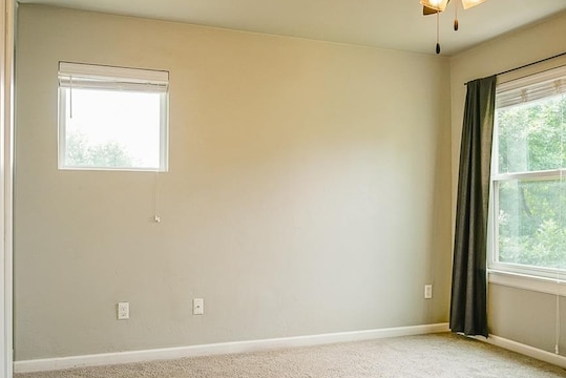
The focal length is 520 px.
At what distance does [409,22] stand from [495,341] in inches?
96.1

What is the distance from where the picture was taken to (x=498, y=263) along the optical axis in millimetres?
3992

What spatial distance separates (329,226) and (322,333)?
825mm

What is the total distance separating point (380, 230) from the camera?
422cm

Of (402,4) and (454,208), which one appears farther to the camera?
(454,208)

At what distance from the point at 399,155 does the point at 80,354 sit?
9.20 feet

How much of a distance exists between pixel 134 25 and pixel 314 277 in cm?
222

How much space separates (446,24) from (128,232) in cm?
263

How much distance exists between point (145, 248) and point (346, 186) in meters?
1.60

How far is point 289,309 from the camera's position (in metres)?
3.90

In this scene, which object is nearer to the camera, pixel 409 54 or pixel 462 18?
pixel 462 18

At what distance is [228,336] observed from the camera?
147 inches

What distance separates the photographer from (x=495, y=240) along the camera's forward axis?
4031 mm

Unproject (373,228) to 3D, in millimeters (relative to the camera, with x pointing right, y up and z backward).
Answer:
(728, -318, -4199)

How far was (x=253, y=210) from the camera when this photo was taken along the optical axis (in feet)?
12.6

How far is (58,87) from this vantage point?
11.0 feet

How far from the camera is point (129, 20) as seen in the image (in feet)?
11.6

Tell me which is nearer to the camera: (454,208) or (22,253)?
(22,253)

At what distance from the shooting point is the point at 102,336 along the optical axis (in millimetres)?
3418

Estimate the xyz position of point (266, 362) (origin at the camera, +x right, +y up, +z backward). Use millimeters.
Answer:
(-112, -1160, -3459)

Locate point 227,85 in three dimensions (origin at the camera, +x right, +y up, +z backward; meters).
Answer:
(-0.40, 0.74, -3.77)
